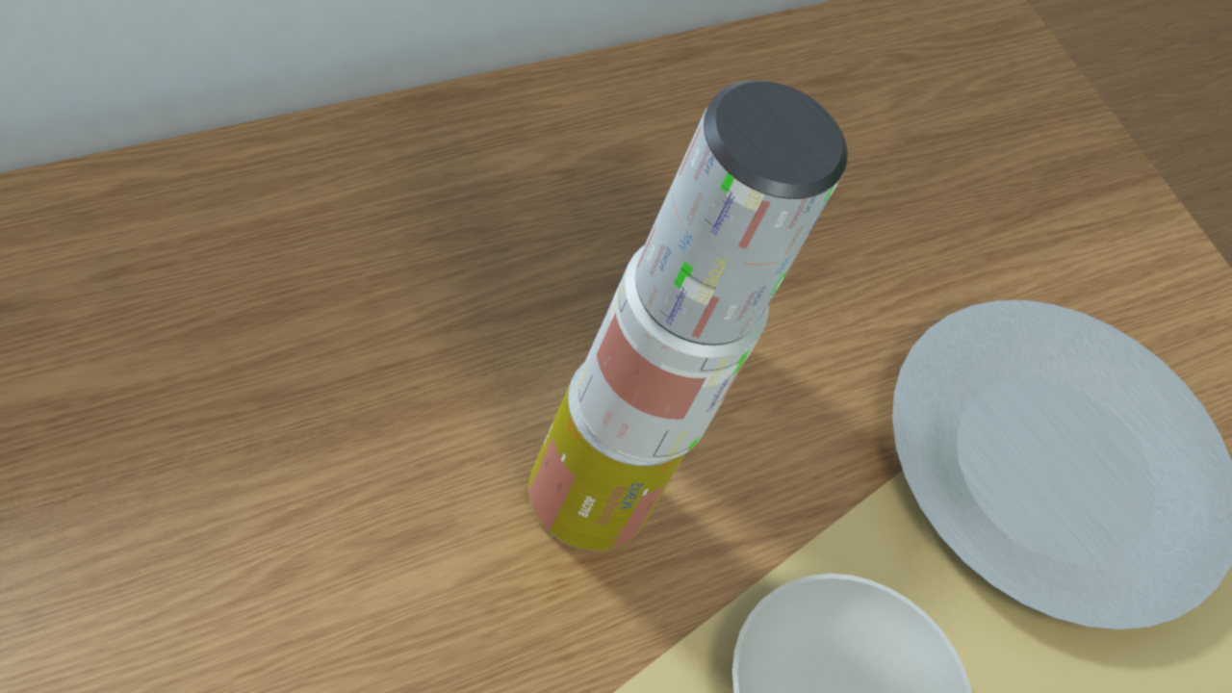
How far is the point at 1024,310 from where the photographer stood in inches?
45.59

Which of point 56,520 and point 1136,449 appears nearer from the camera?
point 56,520

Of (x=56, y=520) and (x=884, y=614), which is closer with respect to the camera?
(x=56, y=520)

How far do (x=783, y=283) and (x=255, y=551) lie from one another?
1.327 feet

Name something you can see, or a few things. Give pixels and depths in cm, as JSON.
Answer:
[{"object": "can", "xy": [739, 210], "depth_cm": 73.4}]

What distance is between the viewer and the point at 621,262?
1.120 m

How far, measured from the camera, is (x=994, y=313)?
1.150 meters

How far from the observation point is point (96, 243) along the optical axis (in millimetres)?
1024

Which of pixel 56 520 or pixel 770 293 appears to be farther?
pixel 56 520

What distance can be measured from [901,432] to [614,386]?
0.909ft

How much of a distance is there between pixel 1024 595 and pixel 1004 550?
0.122 ft

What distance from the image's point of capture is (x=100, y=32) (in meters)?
1.034

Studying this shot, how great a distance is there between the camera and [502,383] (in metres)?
1.043

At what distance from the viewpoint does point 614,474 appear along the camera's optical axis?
0.918 m

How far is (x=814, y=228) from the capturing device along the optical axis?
3.873 feet

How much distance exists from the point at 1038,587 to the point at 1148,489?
0.133 metres

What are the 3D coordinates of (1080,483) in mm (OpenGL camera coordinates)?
(302, -89, -1108)

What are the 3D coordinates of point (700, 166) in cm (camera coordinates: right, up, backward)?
(3.7, 7.8, -73.9)
